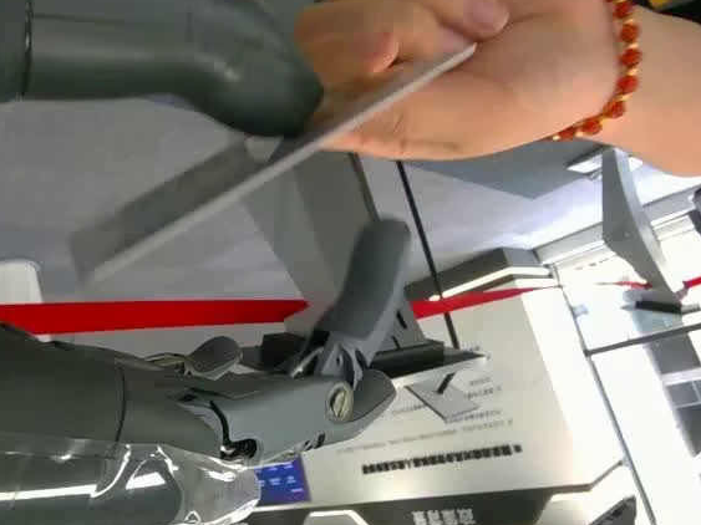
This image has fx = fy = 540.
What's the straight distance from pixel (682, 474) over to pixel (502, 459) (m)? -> Best guess: 1.73 meters.
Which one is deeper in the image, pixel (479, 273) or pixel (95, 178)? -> Pixel (479, 273) is further away.
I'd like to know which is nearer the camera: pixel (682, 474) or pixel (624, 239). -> Pixel (624, 239) is nearer the lens.
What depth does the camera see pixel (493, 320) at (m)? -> About 5.56 meters.
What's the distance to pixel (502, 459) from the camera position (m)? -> That's 5.34 meters.
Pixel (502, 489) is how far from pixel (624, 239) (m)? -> I get 2.97 meters.
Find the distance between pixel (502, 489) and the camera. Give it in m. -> About 5.31 meters from the camera.
